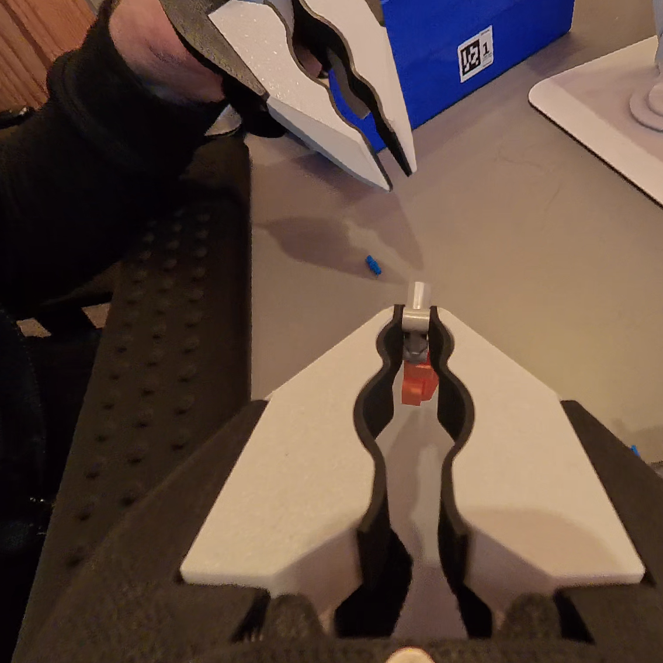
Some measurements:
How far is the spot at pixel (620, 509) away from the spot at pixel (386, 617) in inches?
Roughly 5.9in in a straight line.
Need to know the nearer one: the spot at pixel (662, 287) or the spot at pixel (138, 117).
Closer: the spot at pixel (662, 287)
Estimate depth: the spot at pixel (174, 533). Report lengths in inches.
Approximately 2.8in.
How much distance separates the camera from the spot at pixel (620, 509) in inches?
The spot at pixel (620, 509) sits about 2.5in away.
